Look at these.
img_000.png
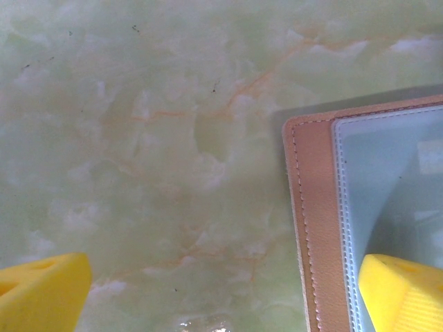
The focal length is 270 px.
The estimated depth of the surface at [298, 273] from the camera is 10.2 cm.
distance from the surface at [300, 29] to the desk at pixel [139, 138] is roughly 7.7 cm
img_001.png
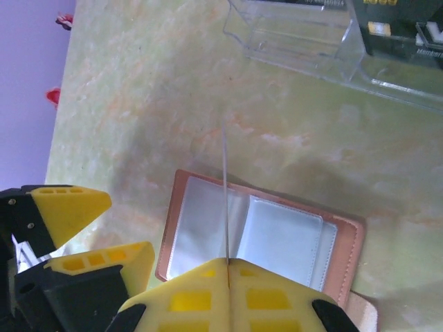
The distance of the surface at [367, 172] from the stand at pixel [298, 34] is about 11.4 cm.
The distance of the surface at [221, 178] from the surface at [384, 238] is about 12.9 cm.
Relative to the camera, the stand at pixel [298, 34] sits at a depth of 20.0 cm.
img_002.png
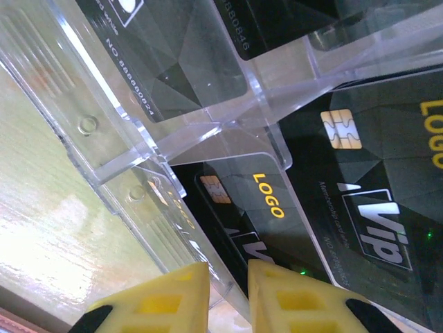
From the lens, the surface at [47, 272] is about 12.2 cm away.
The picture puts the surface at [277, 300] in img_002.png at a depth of 6.6 cm.
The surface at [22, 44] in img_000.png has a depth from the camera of 11.8 cm.
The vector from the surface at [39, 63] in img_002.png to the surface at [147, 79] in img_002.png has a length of 5.7 cm.
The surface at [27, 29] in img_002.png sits 10.1 cm from the camera.
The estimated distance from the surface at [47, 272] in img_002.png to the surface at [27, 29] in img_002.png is 10.3 cm.
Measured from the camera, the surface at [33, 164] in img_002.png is 11.1 cm away.
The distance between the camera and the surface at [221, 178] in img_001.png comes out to 23.5 cm.
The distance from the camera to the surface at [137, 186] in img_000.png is 11.0 cm.
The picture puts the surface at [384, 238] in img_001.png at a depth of 14.9 cm.
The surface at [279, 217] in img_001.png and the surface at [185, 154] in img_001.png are 12.4 cm apart.
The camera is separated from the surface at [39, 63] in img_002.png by 10.4 cm.
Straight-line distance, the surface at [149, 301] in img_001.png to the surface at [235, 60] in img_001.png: 21.8 cm.
